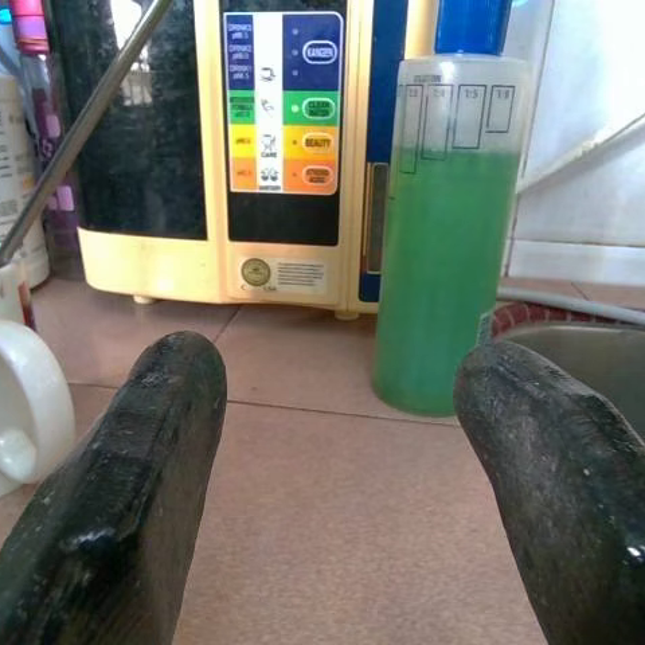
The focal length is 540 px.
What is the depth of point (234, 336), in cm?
36.5
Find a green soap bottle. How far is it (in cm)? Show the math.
Location: (445, 229)
Edges: (388, 201), (511, 211)
Size in the image = sqrt((511 - 388)**2 + (211 - 201)**2) = 123 px
True size ~ 5.6 cm
Depth = focal length * true size / size in the image = 540 * 5.6 / 123 = 24.6 cm
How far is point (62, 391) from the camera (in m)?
0.194
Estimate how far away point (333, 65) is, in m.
0.297
